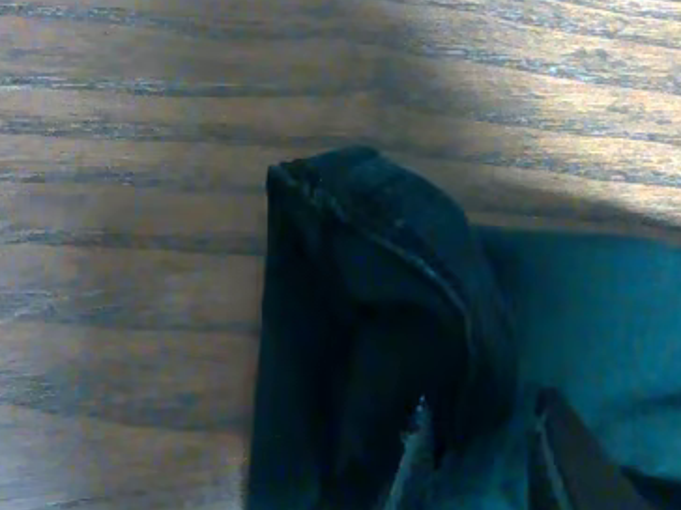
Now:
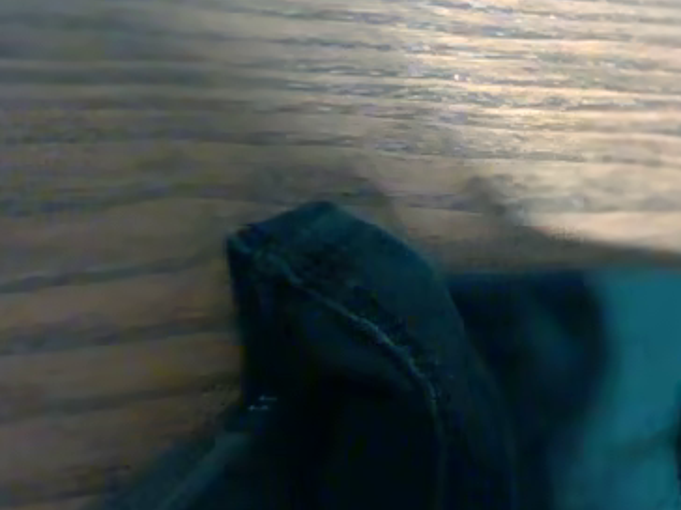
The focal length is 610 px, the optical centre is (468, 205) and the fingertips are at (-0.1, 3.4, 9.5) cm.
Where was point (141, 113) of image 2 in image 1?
out of view
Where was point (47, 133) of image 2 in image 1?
out of view
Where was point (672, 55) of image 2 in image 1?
out of view
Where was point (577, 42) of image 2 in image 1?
out of view
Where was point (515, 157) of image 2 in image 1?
[617, 38]
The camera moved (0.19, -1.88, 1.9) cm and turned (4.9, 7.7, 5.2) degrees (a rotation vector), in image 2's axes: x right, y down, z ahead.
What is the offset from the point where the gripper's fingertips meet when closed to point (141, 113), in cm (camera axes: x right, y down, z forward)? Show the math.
Match in image 1: out of view, so can't triangulate
Estimated depth ≈ 10.3 cm
Right of the camera = (x - centre x) * depth / focal length = (141 - 468) * 10.3 / 610 = -5.5 cm
Down from the camera = (y - centre y) * depth / focal length = (113 - 205) * 10.3 / 610 = -1.6 cm
From the fingertips = (right, down, depth) - fingertips = (-5.5, -1.6, 10.3) - (-0.1, 3.4, 9.5) = (-5.4, -5.0, 0.8) cm
Is that point where the fingertips would close? no
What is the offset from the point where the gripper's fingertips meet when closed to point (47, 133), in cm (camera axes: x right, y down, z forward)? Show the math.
Match in image 1: out of view, so can't triangulate
Estimated depth ≈ 9.7 cm
Right of the camera ≈ -6.8 cm
Down from the camera ≈ -1.2 cm
From the fingertips = (right, down, depth) - fingertips = (-6.8, -1.2, 9.7) - (-0.1, 3.4, 9.5) = (-6.7, -4.6, 0.2) cm
Is that point where the fingertips would close? no
